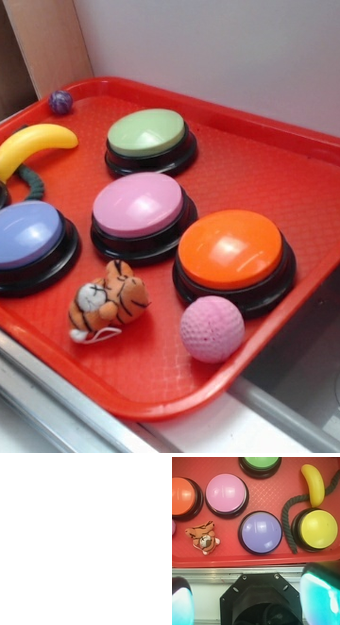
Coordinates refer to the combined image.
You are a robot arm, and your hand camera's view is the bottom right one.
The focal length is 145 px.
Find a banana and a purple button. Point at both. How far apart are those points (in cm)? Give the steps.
Banana: at (313, 485), depth ≈ 25.8 cm
Purple button: at (260, 532), depth ≈ 25.9 cm
Gap in the image plane ≈ 12.9 cm
Depth gap = 25.9 - 25.8 = 0.1 cm
Total distance = sqrt(gap in the image plane^2 + depth gap^2) = sqrt(12.9^2 + 0.1^2) = 12.9 cm
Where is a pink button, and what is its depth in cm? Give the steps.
Location: (227, 493)
Edge pixels: (205, 494), (246, 494)
Size in the image = 246 - 205 = 41 px
Real size ≈ 7.7 cm
Depth = focal length * real size / size in the image = 145 * 7.7 / 41 = 27.2 cm
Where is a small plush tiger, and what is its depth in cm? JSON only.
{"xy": [204, 538], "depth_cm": 26.4}
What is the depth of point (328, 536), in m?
0.257
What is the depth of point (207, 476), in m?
0.290
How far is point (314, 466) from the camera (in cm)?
26.8
